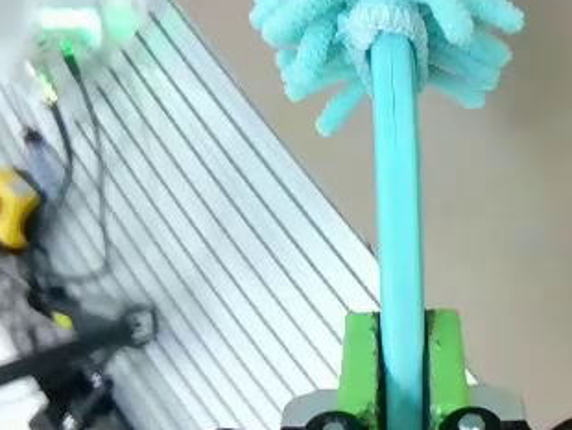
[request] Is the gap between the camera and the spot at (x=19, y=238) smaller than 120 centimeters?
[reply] yes
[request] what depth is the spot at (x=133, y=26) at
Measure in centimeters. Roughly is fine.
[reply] The depth is 72 centimeters.
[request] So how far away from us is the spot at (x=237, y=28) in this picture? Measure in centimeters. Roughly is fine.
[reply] It's roughly 49 centimeters from the lens.
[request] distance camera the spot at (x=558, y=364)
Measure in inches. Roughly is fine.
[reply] 16 inches from the camera.
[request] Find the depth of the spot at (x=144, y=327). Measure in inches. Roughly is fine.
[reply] It's about 30 inches away.
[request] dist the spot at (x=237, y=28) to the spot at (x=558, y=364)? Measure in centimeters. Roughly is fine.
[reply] Best guess: 33 centimeters.
